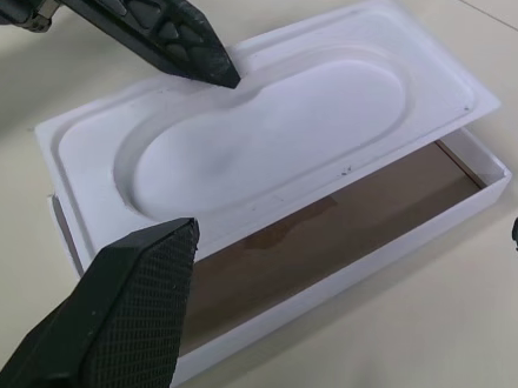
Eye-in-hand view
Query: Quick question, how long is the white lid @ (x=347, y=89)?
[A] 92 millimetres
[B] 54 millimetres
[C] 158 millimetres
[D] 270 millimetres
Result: C
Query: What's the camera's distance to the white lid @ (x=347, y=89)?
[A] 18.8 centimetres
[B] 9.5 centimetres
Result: A
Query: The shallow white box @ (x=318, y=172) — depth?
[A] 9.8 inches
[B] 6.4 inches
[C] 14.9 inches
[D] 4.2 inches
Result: B
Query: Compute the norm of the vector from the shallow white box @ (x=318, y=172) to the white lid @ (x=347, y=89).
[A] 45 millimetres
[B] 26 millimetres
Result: A
